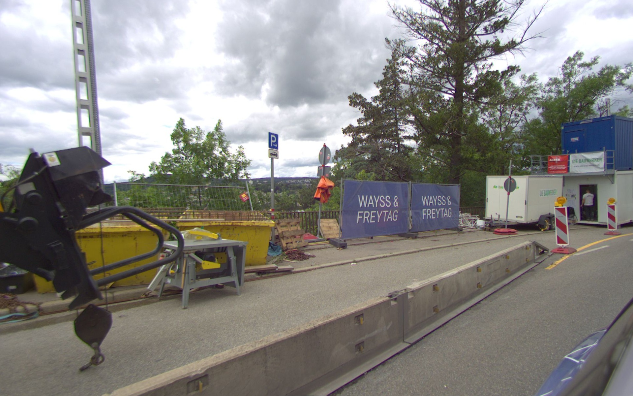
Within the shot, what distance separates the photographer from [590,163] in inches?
677

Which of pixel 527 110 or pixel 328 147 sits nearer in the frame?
pixel 328 147

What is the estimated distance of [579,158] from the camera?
17.6m

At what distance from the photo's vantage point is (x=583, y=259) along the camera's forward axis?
26.1ft

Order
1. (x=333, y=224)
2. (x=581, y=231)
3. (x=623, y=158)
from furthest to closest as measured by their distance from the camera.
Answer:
(x=623, y=158) → (x=581, y=231) → (x=333, y=224)

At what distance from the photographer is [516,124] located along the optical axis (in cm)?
2488

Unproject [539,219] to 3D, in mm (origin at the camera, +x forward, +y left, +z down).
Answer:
(15062, -10467, 1142)

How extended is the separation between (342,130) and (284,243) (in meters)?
13.5

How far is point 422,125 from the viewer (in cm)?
1932

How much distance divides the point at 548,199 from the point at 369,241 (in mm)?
10441

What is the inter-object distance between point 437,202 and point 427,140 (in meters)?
6.23

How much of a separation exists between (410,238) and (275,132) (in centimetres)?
604

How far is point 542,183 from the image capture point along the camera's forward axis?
14938 millimetres

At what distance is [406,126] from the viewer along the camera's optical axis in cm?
2455

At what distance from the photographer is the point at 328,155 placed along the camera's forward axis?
10.4 metres

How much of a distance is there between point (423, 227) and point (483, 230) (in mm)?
3663

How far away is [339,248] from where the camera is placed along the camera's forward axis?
31.0 feet

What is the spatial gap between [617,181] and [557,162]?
276 centimetres

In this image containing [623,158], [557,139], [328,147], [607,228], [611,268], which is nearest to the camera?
[611,268]

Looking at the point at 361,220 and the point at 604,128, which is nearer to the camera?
the point at 361,220

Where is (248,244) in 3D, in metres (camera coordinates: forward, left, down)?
(6.61, 1.29, 0.98)

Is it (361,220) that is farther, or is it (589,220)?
(589,220)

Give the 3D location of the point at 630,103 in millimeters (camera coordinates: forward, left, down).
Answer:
(28117, -27360, -7511)
